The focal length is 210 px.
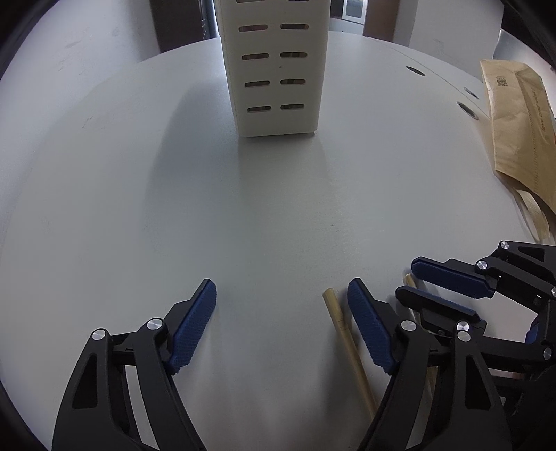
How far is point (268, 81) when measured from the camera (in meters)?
0.13

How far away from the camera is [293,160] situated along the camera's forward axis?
169mm

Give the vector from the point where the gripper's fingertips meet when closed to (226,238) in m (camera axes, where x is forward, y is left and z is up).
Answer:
(0.003, 0.035, 0.029)

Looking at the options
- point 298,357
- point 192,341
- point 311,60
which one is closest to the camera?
point 192,341

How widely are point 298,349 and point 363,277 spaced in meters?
0.06

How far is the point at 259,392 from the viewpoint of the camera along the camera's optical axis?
0.09 meters

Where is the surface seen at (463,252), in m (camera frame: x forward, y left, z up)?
(0.126, -0.149, -0.019)

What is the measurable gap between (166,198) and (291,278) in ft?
0.38

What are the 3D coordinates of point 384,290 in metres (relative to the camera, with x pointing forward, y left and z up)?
(0.116, -0.063, -0.038)

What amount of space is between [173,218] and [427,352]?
0.17m

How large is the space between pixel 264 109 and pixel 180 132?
10.4 cm

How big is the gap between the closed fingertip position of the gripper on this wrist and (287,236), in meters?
0.03

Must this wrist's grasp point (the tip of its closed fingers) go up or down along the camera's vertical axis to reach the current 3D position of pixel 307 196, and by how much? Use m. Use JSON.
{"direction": "up", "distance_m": 0.058}

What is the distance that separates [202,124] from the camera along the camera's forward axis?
0.656 feet

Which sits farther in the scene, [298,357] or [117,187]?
[117,187]

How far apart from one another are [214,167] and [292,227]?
0.09 metres

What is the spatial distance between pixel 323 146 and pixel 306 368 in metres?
0.17

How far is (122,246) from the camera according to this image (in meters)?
0.13

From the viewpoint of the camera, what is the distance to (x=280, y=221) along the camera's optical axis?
140 mm

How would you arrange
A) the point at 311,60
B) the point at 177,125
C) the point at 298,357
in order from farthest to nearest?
1. the point at 177,125
2. the point at 311,60
3. the point at 298,357

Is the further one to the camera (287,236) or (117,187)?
(117,187)

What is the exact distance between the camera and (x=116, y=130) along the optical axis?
0.710ft

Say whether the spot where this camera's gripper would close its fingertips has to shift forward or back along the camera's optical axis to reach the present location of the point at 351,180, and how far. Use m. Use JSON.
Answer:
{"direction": "forward", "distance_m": 0.028}

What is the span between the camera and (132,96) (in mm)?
281

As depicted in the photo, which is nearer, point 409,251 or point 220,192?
point 409,251

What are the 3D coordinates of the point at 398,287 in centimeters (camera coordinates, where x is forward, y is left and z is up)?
(11.7, -7.4, -3.7)

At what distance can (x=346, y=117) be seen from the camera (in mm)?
205
